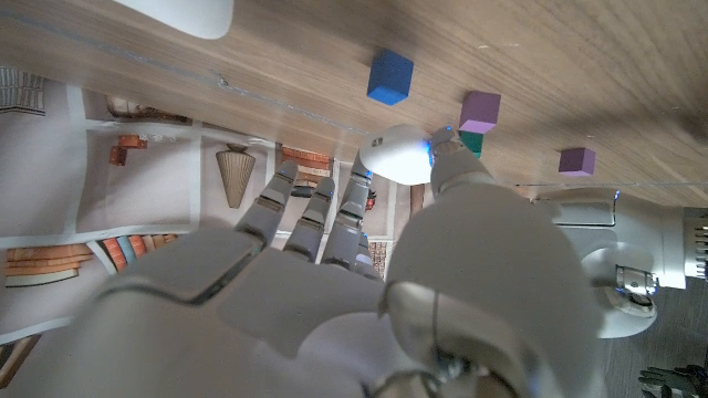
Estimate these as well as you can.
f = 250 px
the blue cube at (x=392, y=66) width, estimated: 3.1cm
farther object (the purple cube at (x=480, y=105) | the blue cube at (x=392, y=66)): the purple cube
